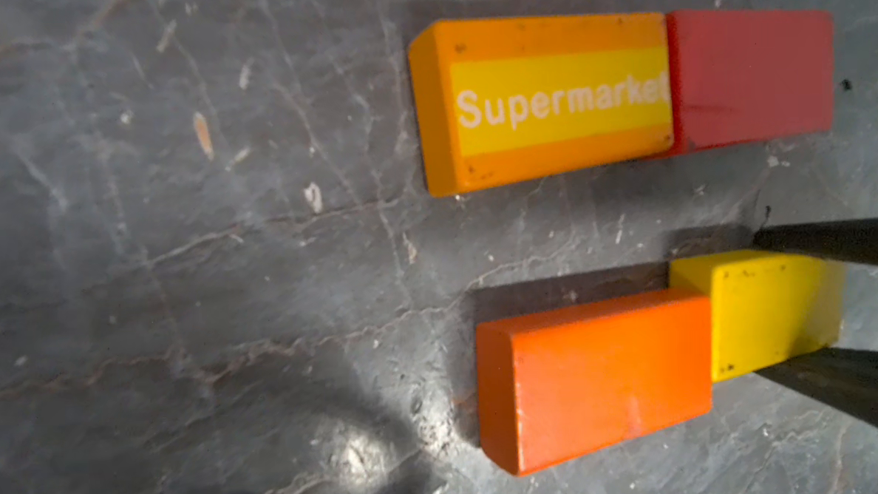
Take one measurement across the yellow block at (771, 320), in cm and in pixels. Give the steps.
Actual size ≈ 3.3 cm
Endpoints: (748, 251), (784, 360)
Size in pixels = √((784 - 748)² + (360 - 251)²) = 115 px
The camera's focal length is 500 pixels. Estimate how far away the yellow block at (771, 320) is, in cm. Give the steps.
Distance from the camera = focal length · actual size / size in pixels = 500 · 3.3 / 115 = 14.3 cm
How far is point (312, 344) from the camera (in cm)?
9.8
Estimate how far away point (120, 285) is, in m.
0.084
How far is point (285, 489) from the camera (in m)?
0.099
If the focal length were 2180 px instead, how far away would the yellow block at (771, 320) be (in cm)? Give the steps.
Distance from the camera = focal length · actual size / size in pixels = 2180 · 3.3 / 115 = 62.6 cm
